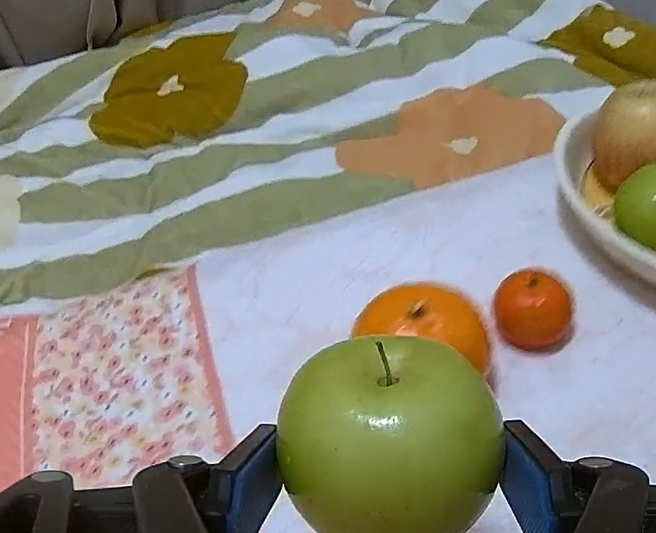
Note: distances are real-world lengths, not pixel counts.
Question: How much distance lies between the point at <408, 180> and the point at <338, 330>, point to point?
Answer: 39.7 cm

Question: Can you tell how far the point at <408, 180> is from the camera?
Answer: 68.7 cm

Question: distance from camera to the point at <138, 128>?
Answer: 88.5 cm

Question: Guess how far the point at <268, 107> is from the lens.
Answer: 84.2 cm

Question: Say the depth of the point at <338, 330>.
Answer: 32.0 cm

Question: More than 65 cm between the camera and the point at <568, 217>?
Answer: no

